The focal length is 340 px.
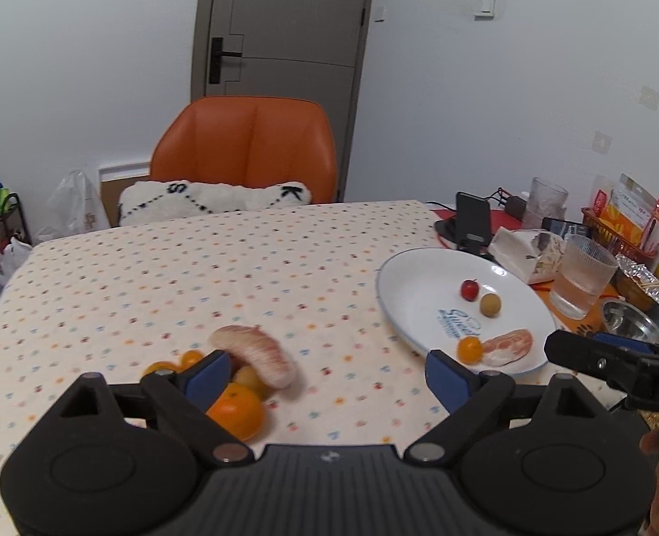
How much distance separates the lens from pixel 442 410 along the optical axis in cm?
24.9

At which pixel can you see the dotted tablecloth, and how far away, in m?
(197, 280), 0.360 m

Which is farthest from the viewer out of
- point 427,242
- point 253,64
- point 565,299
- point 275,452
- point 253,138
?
point 253,64

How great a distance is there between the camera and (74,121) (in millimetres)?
1137

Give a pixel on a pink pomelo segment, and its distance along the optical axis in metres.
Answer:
(511, 345), 0.278 metres

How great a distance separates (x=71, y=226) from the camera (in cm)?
118.0

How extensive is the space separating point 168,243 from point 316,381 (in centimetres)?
29.0

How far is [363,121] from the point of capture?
166.8cm

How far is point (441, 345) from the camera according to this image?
1.011ft

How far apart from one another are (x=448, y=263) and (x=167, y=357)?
0.329m

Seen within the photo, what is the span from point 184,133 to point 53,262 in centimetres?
50.9

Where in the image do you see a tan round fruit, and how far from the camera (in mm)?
[490, 304], 344 mm

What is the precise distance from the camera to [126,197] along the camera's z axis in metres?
0.692

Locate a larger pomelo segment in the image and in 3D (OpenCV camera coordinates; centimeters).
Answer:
(256,352), at (-5.6, 6.4, 24.6)

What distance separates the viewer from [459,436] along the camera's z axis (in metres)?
0.062

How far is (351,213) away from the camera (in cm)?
56.1

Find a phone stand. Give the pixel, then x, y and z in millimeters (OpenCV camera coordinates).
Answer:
[472, 221], at (225, -74, 491)

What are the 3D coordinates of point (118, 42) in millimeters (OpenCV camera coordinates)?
(-961, -1037, 1043)

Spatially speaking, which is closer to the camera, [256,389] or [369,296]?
[256,389]

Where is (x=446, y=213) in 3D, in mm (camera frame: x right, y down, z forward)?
(229, -109, 628)

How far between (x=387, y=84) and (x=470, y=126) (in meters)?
0.584

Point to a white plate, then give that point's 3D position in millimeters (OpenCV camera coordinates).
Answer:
[423, 284], at (109, 19, 379)

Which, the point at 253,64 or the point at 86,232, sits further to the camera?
the point at 253,64
